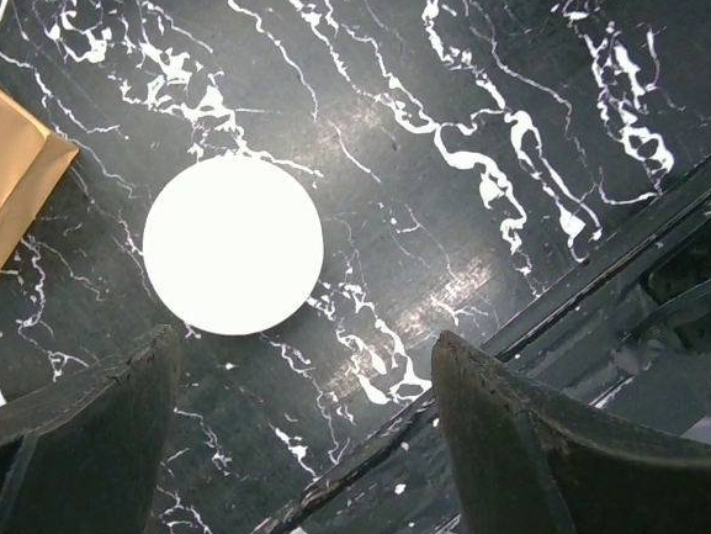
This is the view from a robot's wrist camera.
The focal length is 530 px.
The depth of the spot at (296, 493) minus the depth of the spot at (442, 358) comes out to 21.3 cm.
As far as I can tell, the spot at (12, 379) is 33.0 cm from the camera.
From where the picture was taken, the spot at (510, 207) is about 37.5 cm away.
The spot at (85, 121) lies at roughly 33.8 cm from the camera.
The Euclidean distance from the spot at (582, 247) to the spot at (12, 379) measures 39.4 cm.
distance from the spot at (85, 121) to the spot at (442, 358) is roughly 30.6 cm
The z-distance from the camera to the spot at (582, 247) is 38.1 cm.
